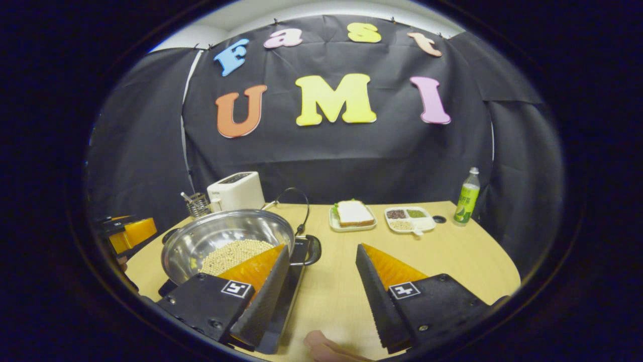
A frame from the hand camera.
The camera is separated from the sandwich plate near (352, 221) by 46.1 cm.
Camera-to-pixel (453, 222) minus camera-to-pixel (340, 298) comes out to 17.0 cm.
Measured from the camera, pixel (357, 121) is 68.1 cm away.
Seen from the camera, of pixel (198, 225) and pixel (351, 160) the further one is pixel (351, 160).
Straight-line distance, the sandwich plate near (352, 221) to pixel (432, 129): 63.2 cm.
